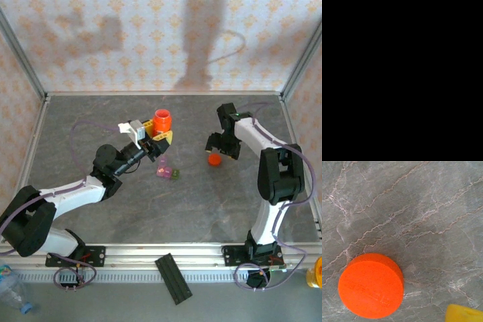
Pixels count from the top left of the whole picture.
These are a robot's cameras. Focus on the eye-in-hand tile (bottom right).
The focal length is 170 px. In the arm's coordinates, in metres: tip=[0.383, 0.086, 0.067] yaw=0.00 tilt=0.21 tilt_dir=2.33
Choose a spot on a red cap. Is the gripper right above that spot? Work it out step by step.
Red cap: at (371, 285)
Spot straight below the gripper: (386, 285)
Error right in the image ≈ -0.012 m
Error up in the image ≈ -0.001 m
Image right, in the arm's axes = (cos(yaw), sin(yaw)) = (cos(0.00), sin(0.00)) = (1.000, 0.000)
Image up, in the arm's axes = (-sin(yaw), cos(yaw)) = (0.000, 1.000)
Move = error right × image right + error up × image up = -0.012 × (1.000, 0.000) + (-0.001) × (0.000, 1.000) = (-0.012, -0.001) m
Target = tip + move = (0.383, 0.086) + (-0.012, -0.001) = (0.371, 0.085) m
Length of the move = √((-0.012)² + (-0.001)²) = 0.012 m
Lined up (within 0.02 m)? 0.012 < 0.02, so yes
